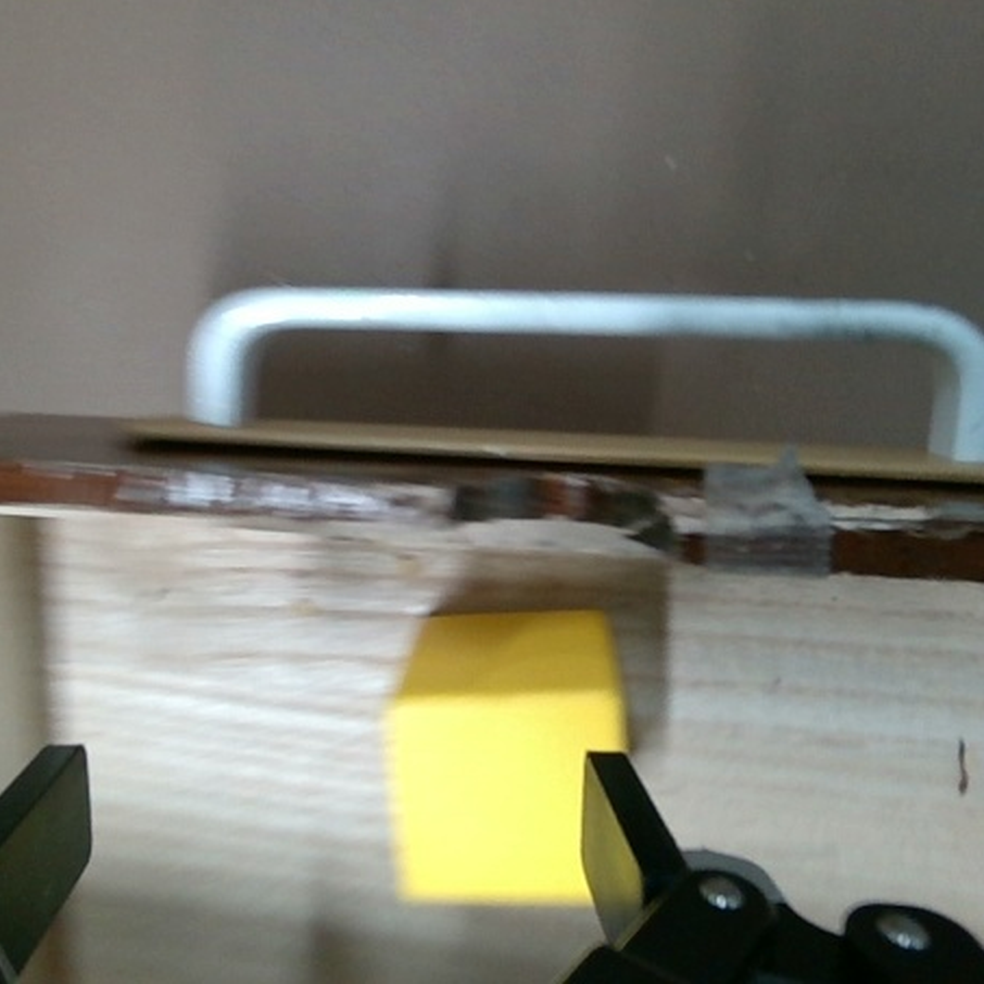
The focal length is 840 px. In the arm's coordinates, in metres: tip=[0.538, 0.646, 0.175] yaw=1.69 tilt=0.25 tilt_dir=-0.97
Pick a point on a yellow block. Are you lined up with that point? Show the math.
Yellow block: at (498, 711)
Where the gripper would land: (406, 643)
Offset right in the image ≈ 0.028 m
Offset up in the image ≈ 0.003 m
Image right, in the arm's axes = (cos(yaw), sin(yaw)) = (cos(1.69), sin(1.69)) = (-0.119, 0.993)
Image up, in the arm's axes = (-sin(yaw), cos(yaw)) = (-0.993, -0.119)
Move = offset right × image right + offset up × image up = 0.028 × (-0.119, 0.993) + 0.003 × (-0.993, -0.119) = (-0.006, 0.027) m
Target = tip + move = (0.538, 0.646) + (-0.006, 0.027) = (0.532, 0.673) m
Length of the move = √((-0.006)² + 0.027²) = 0.028 m
Lined up (within 0.02 m)? 0.028 ≥ 0.02, so no
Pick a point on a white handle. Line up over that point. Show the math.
White handle: at (963, 435)
Where the gripper would land: (406, 643)
Offset right in the image ≈ 0.118 m
Offset up in the image ≈ 0.062 m
Image right, in the arm's axes = (cos(yaw), sin(yaw)) = (cos(1.69), sin(1.69)) = (-0.119, 0.993)
Image up, in the arm's axes = (-sin(yaw), cos(yaw)) = (-0.993, -0.119)
Move = offset right × image right + offset up × image up = 0.118 × (-0.119, 0.993) + 0.062 × (-0.993, -0.119) = (-0.076, 0.110) m
Target = tip + move = (0.538, 0.646) + (-0.076, 0.110) = (0.462, 0.756) m
Length of the move = √((-0.076)² + 0.110²) = 0.134 m
Lined up before moving (within 0.02 m)? 0.134 ≥ 0.02, so no
